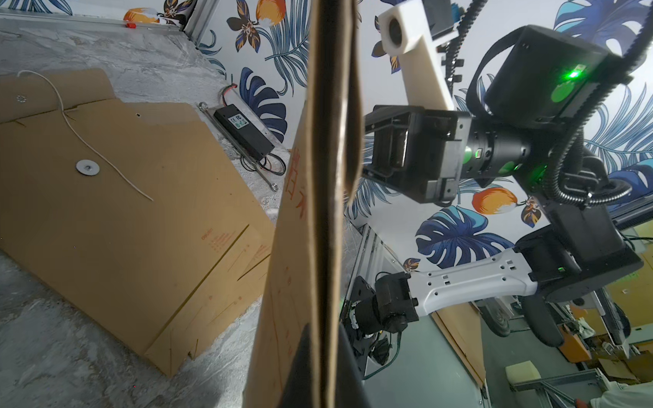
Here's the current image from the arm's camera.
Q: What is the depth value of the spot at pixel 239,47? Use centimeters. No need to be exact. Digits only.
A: 71
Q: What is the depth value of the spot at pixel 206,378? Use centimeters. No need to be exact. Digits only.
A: 33
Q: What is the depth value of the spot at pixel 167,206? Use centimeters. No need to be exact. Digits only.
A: 40
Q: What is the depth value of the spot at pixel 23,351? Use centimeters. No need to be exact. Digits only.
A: 24
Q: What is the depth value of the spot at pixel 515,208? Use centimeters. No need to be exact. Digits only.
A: 65
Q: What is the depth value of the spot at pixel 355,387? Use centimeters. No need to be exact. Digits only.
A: 7
